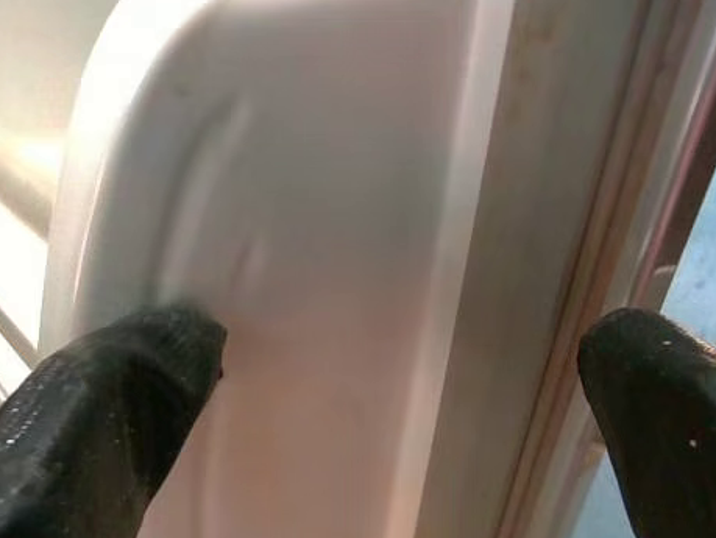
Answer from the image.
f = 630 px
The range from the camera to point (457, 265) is 13.8 centimeters.
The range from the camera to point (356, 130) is 11.0 centimeters.
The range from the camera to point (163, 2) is 8.9 centimeters.
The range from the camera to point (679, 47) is 11.1 centimeters.
